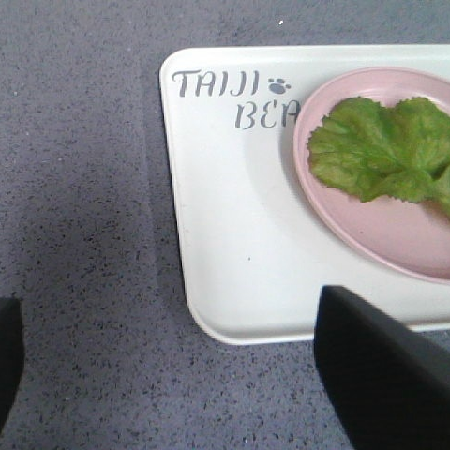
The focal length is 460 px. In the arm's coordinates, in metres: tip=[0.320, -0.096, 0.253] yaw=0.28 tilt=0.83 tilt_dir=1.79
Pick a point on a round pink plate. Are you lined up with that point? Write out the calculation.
Round pink plate: pixel (409, 236)
Where the gripper would land, going straight down: (138, 384)
Gap right in the image ≈ 0.197 m
Gap up in the image ≈ 0.104 m
Image right, in the arm's axes = (cos(yaw), sin(yaw)) = (cos(0.28), sin(0.28)) = (0.961, 0.276)
Image up, in the arm's axes = (-sin(yaw), cos(yaw)) = (-0.276, 0.961)
Move = gap right × image right + gap up × image up = 0.197 × (0.961, 0.276) + 0.104 × (-0.276, 0.961) = (0.161, 0.154) m
Target = tip + move = (0.320, -0.096) + (0.161, 0.154) = (0.481, 0.058) m
Distance to move = √(0.161² + 0.154²) = 0.223 m
Lined up (within 0.02 m)? 0.223 ≥ 0.02, so no
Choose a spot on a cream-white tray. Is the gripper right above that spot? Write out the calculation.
Cream-white tray: pixel (259, 255)
Where the gripper would land, going straight down: (138, 384)
Gap right in the image ≈ 0.085 m
Gap up in the image ≈ 0.087 m
Image right, in the arm's axes = (cos(yaw), sin(yaw)) = (cos(0.28), sin(0.28)) = (0.961, 0.276)
Image up, in the arm's axes = (-sin(yaw), cos(yaw)) = (-0.276, 0.961)
Move = gap right × image right + gap up × image up = 0.085 × (0.961, 0.276) + 0.087 × (-0.276, 0.961) = (0.058, 0.107) m
Target = tip + move = (0.320, -0.096) + (0.058, 0.107) = (0.378, 0.011) m
Distance to move = √(0.058² + 0.107²) = 0.122 m
Lined up (within 0.02 m)? 0.122 ≥ 0.02, so no
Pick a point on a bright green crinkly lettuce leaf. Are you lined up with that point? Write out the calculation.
Bright green crinkly lettuce leaf: pixel (374, 150)
Where the gripper would land, going straight down: (138, 384)
Gap right in the image ≈ 0.181 m
Gap up in the image ≈ 0.172 m
Image right, in the arm's axes = (cos(yaw), sin(yaw)) = (cos(0.28), sin(0.28)) = (0.961, 0.276)
Image up, in the arm's axes = (-sin(yaw), cos(yaw)) = (-0.276, 0.961)
Move = gap right × image right + gap up × image up = 0.181 × (0.961, 0.276) + 0.172 × (-0.276, 0.961) = (0.126, 0.215) m
Target = tip + move = (0.320, -0.096) + (0.126, 0.215) = (0.446, 0.119) m
Distance to move = √(0.126² + 0.215²) = 0.249 m
Lined up (within 0.02 m)? 0.249 ≥ 0.02, so no
